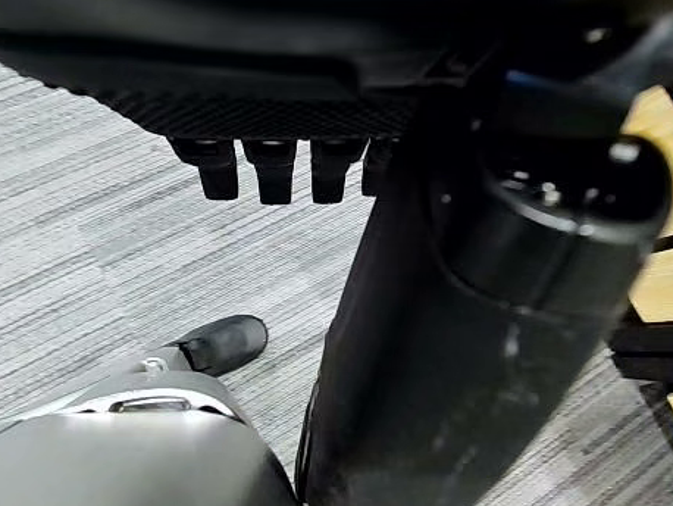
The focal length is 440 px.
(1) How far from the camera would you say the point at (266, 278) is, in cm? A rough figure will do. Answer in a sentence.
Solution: From the viewpoint of this photo, the point at (266, 278) is 63 cm away.
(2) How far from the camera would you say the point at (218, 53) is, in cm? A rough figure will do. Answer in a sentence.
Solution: From the viewpoint of this photo, the point at (218, 53) is 5 cm away.
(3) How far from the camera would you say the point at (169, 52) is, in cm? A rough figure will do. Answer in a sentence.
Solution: From the viewpoint of this photo, the point at (169, 52) is 5 cm away.
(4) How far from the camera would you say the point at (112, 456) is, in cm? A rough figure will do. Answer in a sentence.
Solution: From the viewpoint of this photo, the point at (112, 456) is 10 cm away.
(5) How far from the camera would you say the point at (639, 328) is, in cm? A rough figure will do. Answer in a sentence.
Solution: From the viewpoint of this photo, the point at (639, 328) is 66 cm away.
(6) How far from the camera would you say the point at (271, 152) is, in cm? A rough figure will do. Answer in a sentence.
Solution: From the viewpoint of this photo, the point at (271, 152) is 14 cm away.
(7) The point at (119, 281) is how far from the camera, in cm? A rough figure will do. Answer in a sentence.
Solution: The point at (119, 281) sits 59 cm from the camera.
